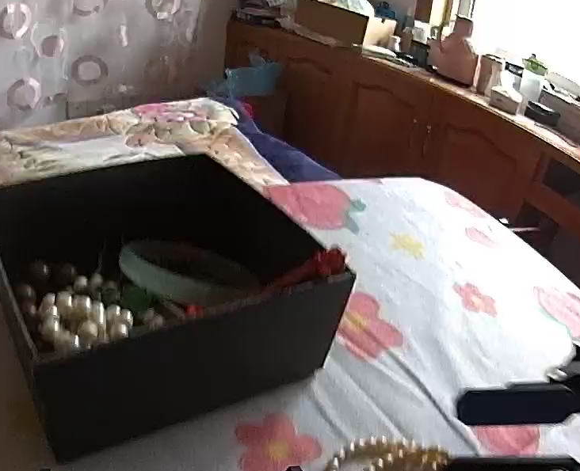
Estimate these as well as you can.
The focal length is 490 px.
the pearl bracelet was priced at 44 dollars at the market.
### Along the viewing direction, how far away is the black box located at x=173, y=364? Roughly is fine. Answer in a sentence.
Judging by eye, the black box located at x=173, y=364 is 15cm from the camera.

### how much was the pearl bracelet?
44 dollars

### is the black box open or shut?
open

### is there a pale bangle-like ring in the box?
yes, there's a pale ring that looks like a bangle in it.

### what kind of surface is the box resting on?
a white cloth with a flower print

### Estimate the distance from the camera to the point located at x=450, y=134. Roughly is fine. Answer in a sentence.
Judging by eye, the point located at x=450, y=134 is 143cm from the camera.

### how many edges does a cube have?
12 edges

